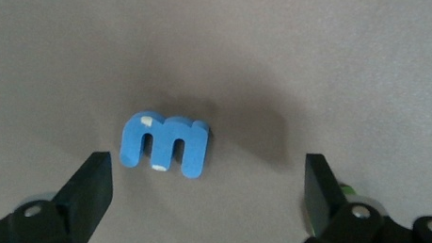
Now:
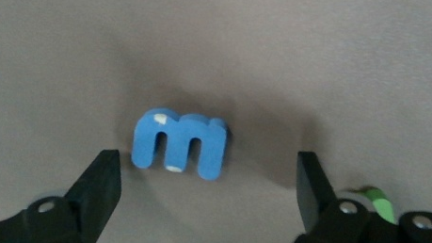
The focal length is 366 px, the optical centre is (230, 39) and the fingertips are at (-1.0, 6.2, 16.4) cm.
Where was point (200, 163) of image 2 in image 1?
[184, 162]
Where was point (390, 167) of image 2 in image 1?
[377, 165]
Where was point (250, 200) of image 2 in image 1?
[230, 197]
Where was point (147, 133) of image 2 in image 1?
[134, 135]
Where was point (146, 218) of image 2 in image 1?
[136, 214]
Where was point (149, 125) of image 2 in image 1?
[135, 127]
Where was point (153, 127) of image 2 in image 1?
[140, 129]
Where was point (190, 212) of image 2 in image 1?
[176, 208]
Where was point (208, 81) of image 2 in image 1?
[195, 84]
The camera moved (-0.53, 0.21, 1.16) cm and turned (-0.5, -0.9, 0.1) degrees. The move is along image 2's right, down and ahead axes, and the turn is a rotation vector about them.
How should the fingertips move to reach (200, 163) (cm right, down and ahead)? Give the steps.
Same point in image 1: (184, 162)
Lens distortion: small
Without the rotation = (184, 162) rotated by (0.5, 0.9, -0.1) degrees = (190, 158)
Parallax in x = 190 - 200 = -10 px
Pixels from centre = 190 - 230 = -40 px
Depth = (focal length * move right - pixels from centre * move ahead) / parallax = (366 * (-0.53) - (-40) * 1.16) / (-10) = (-193.98 - (-46.4)) / (-10) = -147.58 / (-10) = 14.8 cm
Right of the camera = (x - centre x) * depth / focal length = (200 - 230) * 14.8 / 366 = -1.2 cm
Down from the camera = (y - centre y) * depth / focal length = (163 - 39) * 14.8 / 366 = 5.0 cm
Offset = (right, down, depth) - fingertips = (-1.2, 5.0, 14.8) - (-1.0, 6.2, 16.4) = (-0.2, -1.2, -1.6) cm
Between the fingers? maybe
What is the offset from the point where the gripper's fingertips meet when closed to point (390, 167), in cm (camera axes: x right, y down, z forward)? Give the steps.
Same point in image 1: (377, 165)
Lens distortion: small
Without the rotation = (377, 165) rotated by (0.5, 0.9, -0.1) degrees = (383, 162)
Parallax in x = 383 - 390 = -7 px, too small to triangulate
Estimated depth ≈ 15.2 cm
Right of the camera = (x - centre x) * depth / focal length = (390 - 230) * 15.2 / 366 = 6.6 cm
Down from the camera = (y - centre y) * depth / focal length = (167 - 39) * 15.2 / 366 = 5.3 cm
Offset = (right, down, depth) - fingertips = (6.6, 5.3, 15.2) - (-1.0, 6.2, 16.4) = (7.6, -0.9, -1.2) cm
Between the fingers? no
